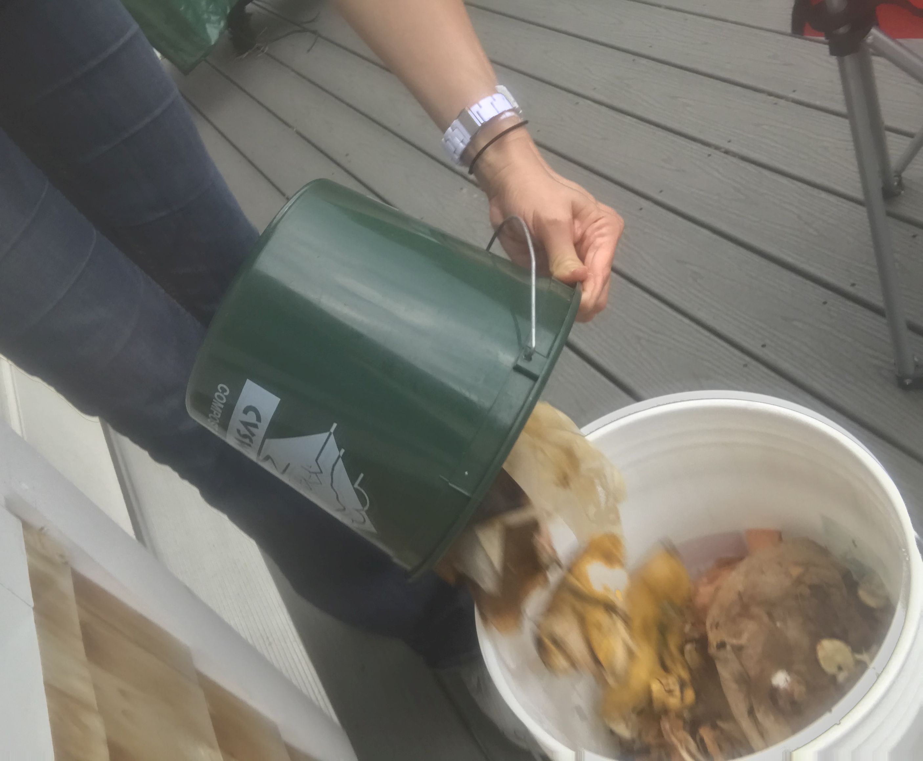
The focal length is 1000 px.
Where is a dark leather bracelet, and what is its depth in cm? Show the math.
Location: (494, 141)
Edge pixels: (468, 166), (527, 119)
Apparent span = √((527 - 468)² + (166 - 119)²) = 75 px
True span ≈ 6.0 cm
Distance = focal length · true span / apparent span = 1000 · 6.0 / 75 = 80.0 cm
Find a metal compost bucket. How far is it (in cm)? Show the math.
Location: (378, 365)
Edge pixels: (233, 282), (510, 445)
Apparent span = √((510 - 233)² + (445 - 282)²) = 321 px
True span ≈ 19.2 cm
Distance = focal length · true span / apparent span = 1000 · 19.2 / 321 = 59.8 cm
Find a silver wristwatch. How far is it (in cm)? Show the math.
Location: (477, 121)
Edge pixels: (445, 148), (510, 94)
Apparent span = √((510 - 445)² + (148 - 94)²) = 85 px
True span ≈ 6.3 cm
Distance = focal length · true span / apparent span = 1000 · 6.3 / 85 = 74.1 cm
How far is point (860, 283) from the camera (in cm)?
104.4
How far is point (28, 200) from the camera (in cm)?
64.2
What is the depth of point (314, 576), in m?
0.828
